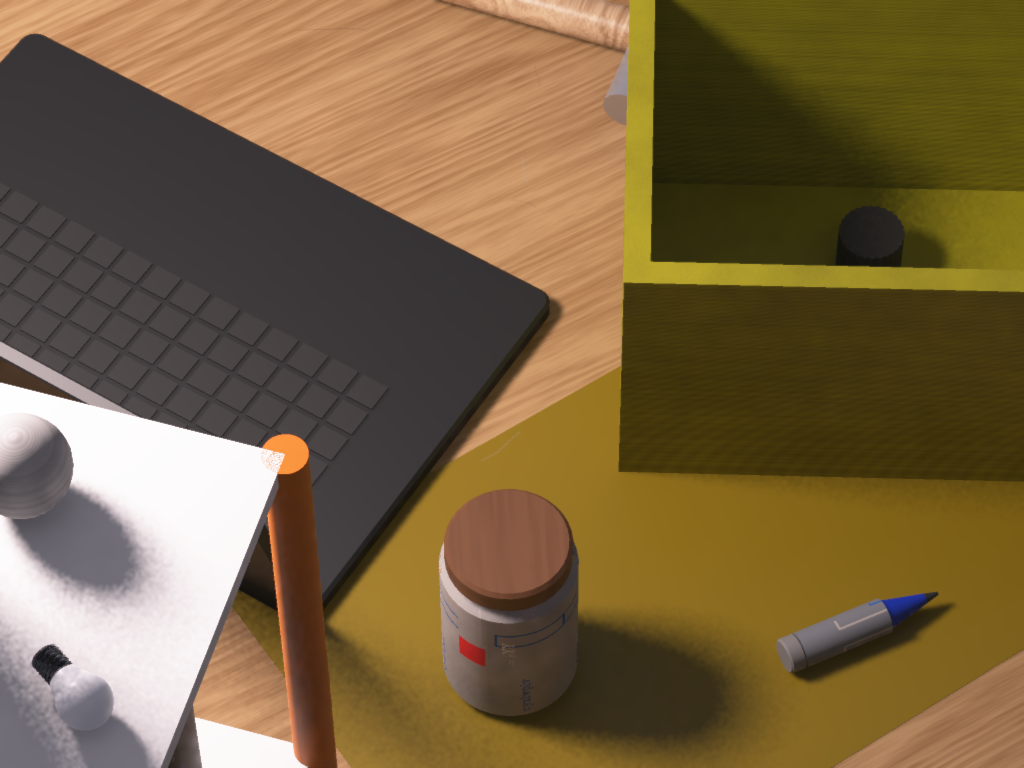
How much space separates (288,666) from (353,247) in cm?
53.9

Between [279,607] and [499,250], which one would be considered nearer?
[279,607]

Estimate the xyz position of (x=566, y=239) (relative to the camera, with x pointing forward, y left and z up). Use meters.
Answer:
(2.145, -0.030, 0.079)

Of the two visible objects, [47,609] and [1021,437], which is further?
[1021,437]

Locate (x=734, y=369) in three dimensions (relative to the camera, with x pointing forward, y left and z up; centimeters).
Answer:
(197.8, -11.2, 0.7)

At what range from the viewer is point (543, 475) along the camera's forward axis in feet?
6.75

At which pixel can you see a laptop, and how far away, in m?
[237, 296], 2.110 m

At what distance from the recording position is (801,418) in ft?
6.60

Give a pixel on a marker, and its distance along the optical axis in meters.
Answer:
(847, 630), 1.984 meters

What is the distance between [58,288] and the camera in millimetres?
2112

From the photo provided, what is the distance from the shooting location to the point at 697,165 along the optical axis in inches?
84.53

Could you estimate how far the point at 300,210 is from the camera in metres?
2.14

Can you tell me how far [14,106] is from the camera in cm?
218.3

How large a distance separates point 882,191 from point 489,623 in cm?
40.1

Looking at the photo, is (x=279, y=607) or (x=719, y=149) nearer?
(x=279, y=607)

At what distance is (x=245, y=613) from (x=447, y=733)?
0.12m

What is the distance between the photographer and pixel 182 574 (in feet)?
4.83

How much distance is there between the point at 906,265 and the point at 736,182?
10.6 cm

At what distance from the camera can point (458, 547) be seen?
189.7 cm
